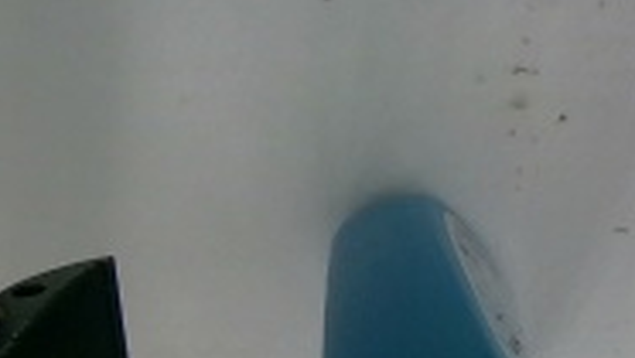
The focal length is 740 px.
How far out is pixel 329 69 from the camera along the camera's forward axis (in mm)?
239

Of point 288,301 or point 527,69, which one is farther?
point 288,301

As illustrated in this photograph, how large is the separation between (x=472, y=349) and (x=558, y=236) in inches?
4.89

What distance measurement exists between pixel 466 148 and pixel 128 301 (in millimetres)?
126

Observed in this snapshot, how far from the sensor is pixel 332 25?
0.236 m

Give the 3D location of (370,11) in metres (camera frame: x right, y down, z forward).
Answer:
(0.017, -0.052, 0.235)

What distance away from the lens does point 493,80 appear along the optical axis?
0.777ft

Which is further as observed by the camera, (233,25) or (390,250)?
(233,25)

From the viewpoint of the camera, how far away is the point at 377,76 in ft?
0.784

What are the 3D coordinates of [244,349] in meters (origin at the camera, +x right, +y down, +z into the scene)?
(-0.025, 0.060, 0.261)

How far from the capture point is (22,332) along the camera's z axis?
3.09 inches

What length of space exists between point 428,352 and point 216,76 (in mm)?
136

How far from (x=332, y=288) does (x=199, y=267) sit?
6.8 cm

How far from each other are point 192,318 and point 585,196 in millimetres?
141

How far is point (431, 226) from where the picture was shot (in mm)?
216

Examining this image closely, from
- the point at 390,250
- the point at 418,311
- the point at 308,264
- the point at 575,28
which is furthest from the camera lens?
the point at 308,264

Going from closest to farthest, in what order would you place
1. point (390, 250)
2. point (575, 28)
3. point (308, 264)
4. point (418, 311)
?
point (418, 311), point (390, 250), point (575, 28), point (308, 264)

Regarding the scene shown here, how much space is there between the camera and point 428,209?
233mm

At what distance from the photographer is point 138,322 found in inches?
10.30

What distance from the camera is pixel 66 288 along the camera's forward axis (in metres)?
0.088

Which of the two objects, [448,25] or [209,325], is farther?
[209,325]

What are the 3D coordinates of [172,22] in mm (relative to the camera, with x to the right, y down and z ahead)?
(-44, -48, 239)

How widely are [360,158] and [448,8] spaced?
0.055 metres
